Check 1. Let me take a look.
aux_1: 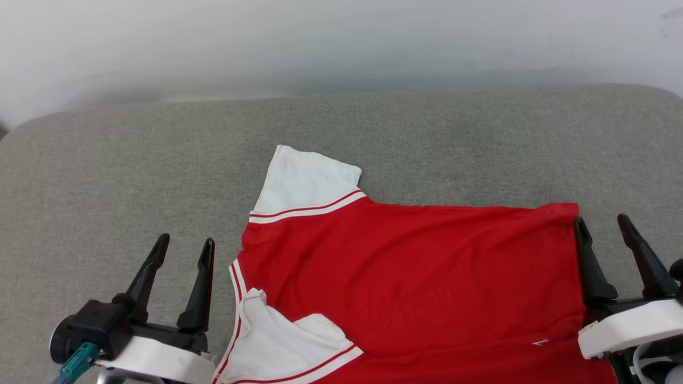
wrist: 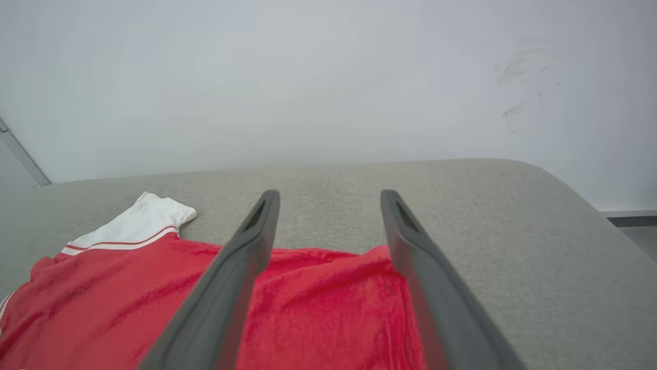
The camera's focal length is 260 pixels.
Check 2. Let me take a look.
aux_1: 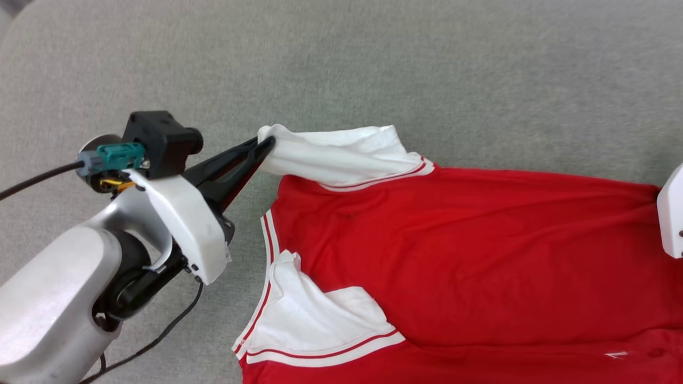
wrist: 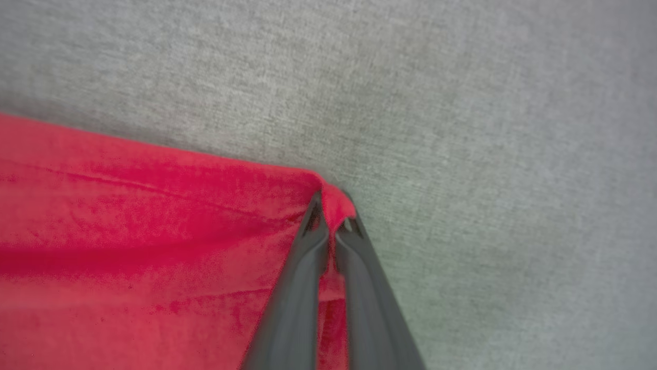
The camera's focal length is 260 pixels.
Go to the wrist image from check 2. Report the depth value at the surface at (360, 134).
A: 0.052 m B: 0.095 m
B
